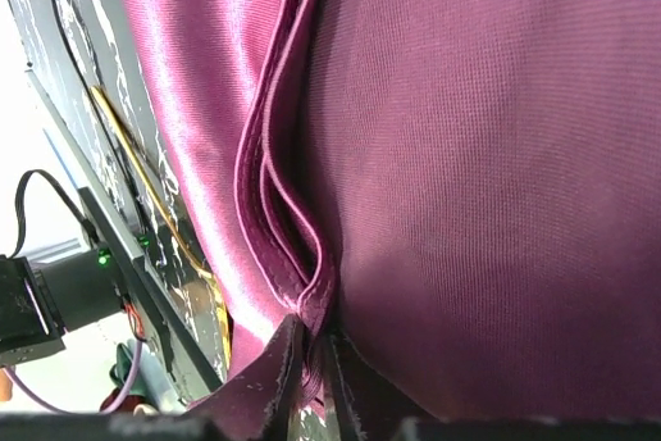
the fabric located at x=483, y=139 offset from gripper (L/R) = right: 2.7 centimetres
